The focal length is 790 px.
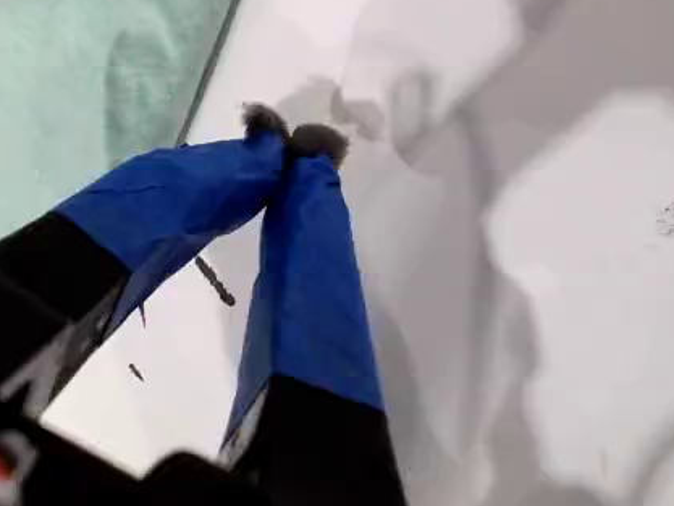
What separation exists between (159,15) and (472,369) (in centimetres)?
10.9

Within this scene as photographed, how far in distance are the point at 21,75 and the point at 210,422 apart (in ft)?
0.41

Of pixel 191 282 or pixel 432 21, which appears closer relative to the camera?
pixel 432 21

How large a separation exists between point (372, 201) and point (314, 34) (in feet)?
0.13

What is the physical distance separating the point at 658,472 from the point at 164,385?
134 millimetres

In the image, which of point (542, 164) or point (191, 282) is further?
point (191, 282)

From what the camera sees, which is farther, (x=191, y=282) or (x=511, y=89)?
(x=191, y=282)

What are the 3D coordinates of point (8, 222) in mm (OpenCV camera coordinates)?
(-110, -10, 259)

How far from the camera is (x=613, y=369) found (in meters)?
0.16

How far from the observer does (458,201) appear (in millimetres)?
171

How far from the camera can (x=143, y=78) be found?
0.19 meters

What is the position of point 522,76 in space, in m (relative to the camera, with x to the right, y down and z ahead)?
(0.036, -0.035, 0.158)

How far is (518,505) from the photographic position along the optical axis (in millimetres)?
180

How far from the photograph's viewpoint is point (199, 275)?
0.22 metres

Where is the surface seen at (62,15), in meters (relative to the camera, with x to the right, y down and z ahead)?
(-0.081, -0.070, 0.227)

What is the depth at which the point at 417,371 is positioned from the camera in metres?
0.18

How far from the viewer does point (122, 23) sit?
7.48 inches

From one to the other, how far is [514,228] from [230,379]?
0.310 feet

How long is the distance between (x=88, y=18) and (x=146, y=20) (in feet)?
0.14

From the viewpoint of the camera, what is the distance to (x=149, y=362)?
9.27 inches

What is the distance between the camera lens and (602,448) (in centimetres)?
16.9
